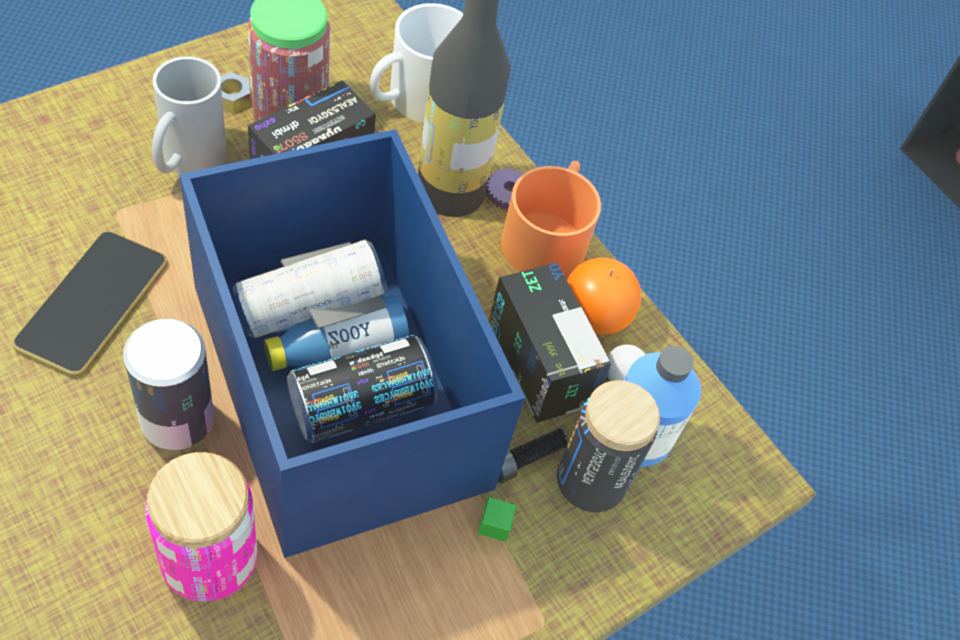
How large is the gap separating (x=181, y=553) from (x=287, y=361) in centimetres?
24.1

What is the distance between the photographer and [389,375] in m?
0.98

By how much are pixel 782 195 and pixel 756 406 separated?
552mm

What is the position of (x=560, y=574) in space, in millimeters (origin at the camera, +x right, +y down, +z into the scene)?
(71, 226, 999)

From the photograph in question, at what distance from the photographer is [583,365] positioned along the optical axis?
1.03 meters

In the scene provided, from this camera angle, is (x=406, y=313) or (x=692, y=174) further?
(x=692, y=174)

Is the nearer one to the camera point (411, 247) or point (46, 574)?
point (46, 574)

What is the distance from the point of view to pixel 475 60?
104.1cm

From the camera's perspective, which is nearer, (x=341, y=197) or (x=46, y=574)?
(x=46, y=574)

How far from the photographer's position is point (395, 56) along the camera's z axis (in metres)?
1.22

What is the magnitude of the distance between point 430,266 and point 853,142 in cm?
182.1

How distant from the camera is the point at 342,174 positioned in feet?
3.45

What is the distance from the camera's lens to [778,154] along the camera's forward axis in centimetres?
251.4

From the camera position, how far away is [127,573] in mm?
950

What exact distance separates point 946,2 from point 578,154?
3.886 feet

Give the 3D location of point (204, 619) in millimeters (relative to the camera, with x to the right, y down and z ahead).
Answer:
(-229, 249, 937)

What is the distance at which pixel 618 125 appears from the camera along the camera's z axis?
2.50m
